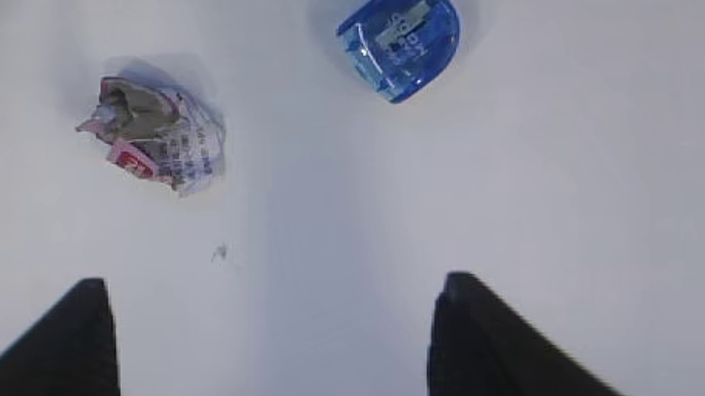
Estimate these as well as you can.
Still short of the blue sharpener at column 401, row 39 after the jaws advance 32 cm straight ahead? No
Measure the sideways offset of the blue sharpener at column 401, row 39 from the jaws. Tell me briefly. 5.0 cm to the right, approximately.
